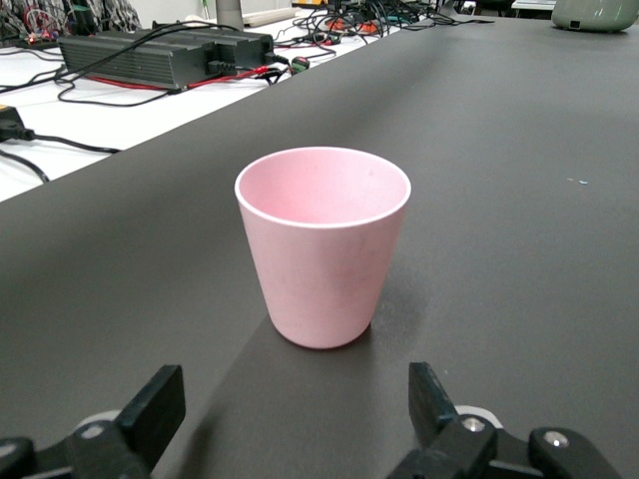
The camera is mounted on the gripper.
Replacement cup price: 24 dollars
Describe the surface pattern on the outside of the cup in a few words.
Plain, with no printed pattern
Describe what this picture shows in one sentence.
A plain pink cup stands on a dark grey surface in front of two black gripper fingers, with black electronics boxes and tangled cables on a white surface behind it.
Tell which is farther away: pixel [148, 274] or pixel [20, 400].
pixel [148, 274]
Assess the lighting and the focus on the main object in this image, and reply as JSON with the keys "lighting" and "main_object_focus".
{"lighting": "bright and even with soft shadows", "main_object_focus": "fairly sharp"}
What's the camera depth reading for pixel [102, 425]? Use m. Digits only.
0.107
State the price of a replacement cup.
A replacement cup costs 24 dollars.
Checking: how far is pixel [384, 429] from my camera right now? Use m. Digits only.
0.163
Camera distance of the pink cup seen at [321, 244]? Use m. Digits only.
0.146
